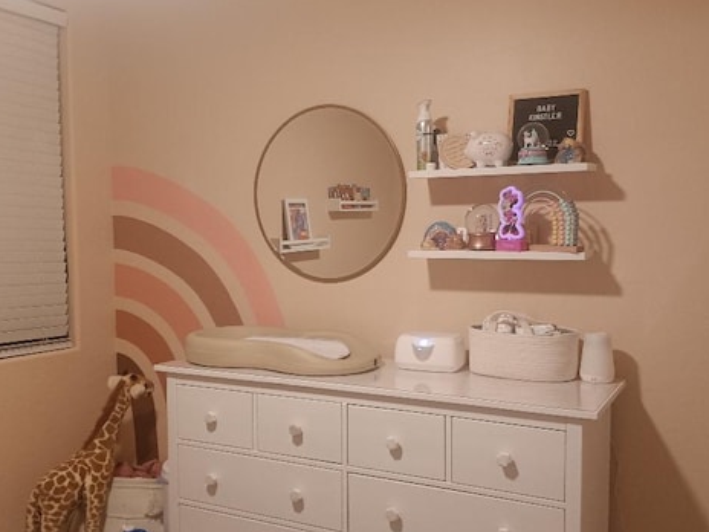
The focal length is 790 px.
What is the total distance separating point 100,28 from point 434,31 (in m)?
1.47

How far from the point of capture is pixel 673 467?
2385 millimetres

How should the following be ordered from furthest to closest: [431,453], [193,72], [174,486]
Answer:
[193,72] > [174,486] > [431,453]

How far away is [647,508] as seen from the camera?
243cm

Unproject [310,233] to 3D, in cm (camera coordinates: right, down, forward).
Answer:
(-16, -12, 294)

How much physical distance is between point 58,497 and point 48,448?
0.31 meters

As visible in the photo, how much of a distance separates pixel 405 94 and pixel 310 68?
0.40 meters

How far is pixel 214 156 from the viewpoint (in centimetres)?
314

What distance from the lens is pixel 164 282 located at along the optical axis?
10.7 feet

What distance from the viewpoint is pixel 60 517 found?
285 cm

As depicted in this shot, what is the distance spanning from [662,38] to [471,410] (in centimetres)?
122

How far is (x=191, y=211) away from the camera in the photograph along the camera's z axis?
3199 millimetres

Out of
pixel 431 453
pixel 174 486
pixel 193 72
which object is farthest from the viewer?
pixel 193 72

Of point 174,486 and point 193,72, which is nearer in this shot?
point 174,486

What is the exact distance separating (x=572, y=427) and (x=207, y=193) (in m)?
1.76

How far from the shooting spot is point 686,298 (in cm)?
235

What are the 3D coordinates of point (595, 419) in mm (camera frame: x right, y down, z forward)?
(606, 387, 1993)

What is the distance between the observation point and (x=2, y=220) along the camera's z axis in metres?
2.95

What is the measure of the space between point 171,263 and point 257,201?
49 cm

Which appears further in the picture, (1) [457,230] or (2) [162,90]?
(2) [162,90]

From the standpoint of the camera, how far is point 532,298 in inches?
101

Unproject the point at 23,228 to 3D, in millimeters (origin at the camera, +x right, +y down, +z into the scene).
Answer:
(-1264, -142, 3031)
